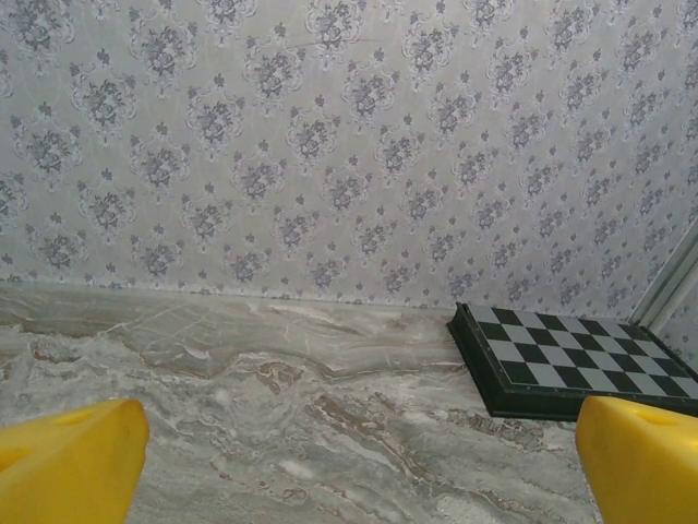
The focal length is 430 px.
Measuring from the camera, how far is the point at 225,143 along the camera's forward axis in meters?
0.52

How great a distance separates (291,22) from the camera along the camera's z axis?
0.47 meters

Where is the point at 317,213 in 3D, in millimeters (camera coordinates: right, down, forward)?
(-50, -68, 593)

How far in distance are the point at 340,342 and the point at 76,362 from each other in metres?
0.30

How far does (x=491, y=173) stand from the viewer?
0.62 meters

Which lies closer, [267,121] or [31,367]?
[31,367]

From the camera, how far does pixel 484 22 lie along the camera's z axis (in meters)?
0.51

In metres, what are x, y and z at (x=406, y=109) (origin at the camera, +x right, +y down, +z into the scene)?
(0.066, -0.195, 0.545)

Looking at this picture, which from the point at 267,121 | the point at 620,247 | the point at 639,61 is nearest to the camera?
the point at 267,121

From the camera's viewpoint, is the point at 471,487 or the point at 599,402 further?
the point at 471,487

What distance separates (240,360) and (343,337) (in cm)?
14.3

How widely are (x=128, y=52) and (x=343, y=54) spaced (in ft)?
0.76

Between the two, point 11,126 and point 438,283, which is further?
point 438,283

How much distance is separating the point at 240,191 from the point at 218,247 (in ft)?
0.28

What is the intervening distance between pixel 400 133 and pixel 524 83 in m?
0.18

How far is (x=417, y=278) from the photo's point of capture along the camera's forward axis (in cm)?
69.0

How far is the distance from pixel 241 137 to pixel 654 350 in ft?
2.26

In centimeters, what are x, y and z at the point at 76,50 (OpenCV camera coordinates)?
(-28.7, -21.9, 43.8)

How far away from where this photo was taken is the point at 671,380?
0.60 meters

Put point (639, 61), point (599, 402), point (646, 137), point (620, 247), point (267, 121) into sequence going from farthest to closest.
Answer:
point (620, 247)
point (646, 137)
point (639, 61)
point (267, 121)
point (599, 402)

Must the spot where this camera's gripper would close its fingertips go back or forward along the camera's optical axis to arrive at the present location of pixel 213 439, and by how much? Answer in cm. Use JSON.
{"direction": "forward", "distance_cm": 31.1}

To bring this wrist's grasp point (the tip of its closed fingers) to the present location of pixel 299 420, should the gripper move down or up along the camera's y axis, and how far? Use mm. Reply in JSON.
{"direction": "down", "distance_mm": 130}

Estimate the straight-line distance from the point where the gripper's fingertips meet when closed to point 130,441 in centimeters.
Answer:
4.8

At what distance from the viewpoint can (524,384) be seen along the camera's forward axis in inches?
20.42

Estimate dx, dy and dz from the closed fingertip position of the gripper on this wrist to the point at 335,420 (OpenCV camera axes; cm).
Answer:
(-2.2, 13.4, 36.4)

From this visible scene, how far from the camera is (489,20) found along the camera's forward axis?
51.0cm

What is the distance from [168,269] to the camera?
0.59 meters
